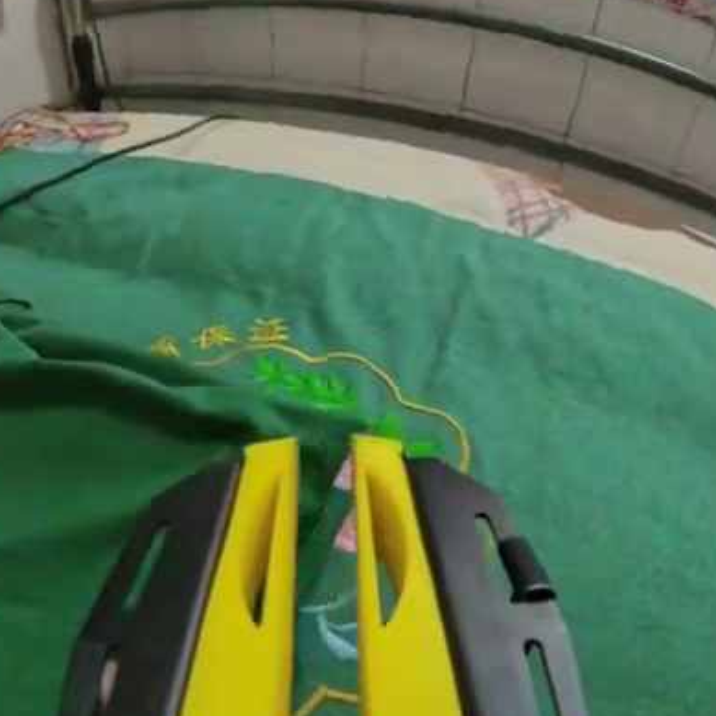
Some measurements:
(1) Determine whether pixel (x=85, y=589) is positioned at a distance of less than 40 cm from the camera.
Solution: yes
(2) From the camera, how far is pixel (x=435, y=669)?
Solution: 6.4 cm
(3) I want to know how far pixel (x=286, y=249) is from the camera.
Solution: 46.8 cm
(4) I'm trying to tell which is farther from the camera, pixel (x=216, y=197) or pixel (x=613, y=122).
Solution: pixel (x=613, y=122)
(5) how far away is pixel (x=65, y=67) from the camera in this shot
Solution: 138.1 cm
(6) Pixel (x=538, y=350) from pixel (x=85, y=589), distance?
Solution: 35.2 cm
